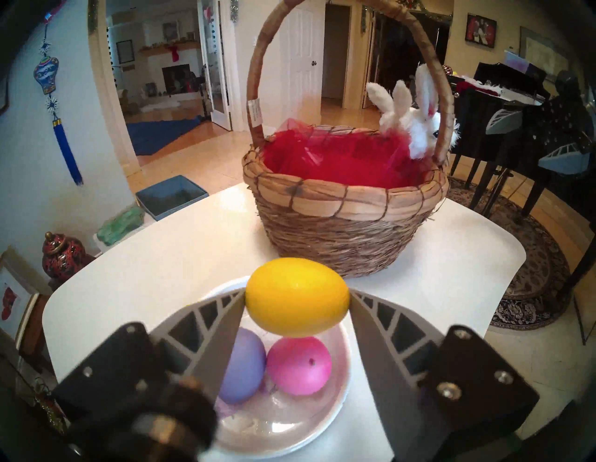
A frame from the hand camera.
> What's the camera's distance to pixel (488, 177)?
Pixel (488, 177) lies at roughly 1320 mm from the camera.
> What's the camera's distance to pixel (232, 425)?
Pixel (232, 425) lies at roughly 149 mm from the camera.
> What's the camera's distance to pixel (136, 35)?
Pixel (136, 35) lies at roughly 3620 mm from the camera.
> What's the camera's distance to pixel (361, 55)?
Pixel (361, 55) lies at roughly 3806 mm from the camera.
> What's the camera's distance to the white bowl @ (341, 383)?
The white bowl @ (341, 383) lies at roughly 144 mm from the camera.
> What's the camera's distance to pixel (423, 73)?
Pixel (423, 73) lies at roughly 194 mm from the camera.
